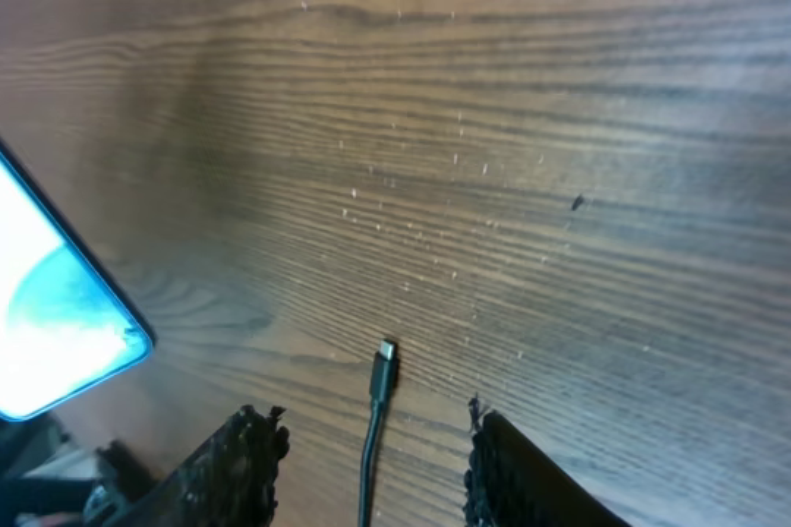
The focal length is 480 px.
Q: How far apart sideways are the gripper tips and the phone, and in what direction?
A: 14.2 centimeters left
Q: Along the approach vector, what's the offset from the TCP to the phone?
A: about 9.0 centimeters
